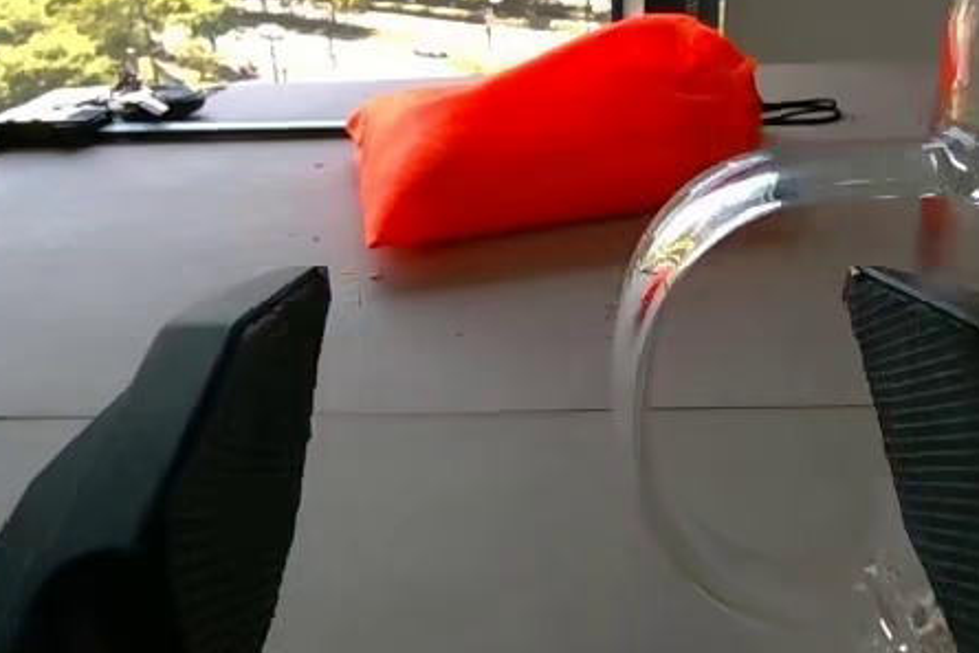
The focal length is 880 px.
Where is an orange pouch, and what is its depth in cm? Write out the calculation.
Pixel: (595, 130)
Edge pixels: (360, 160), (757, 96)
Span in the image = √((757 − 360)² + (160 − 96)²) = 402 px
True span ≈ 15.6 cm
Depth = focal length × true span / span in the image = 880 × 15.6 / 402 = 34.1 cm
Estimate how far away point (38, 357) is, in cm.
26.2
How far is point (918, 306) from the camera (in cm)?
8.7
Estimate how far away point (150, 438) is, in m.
0.065
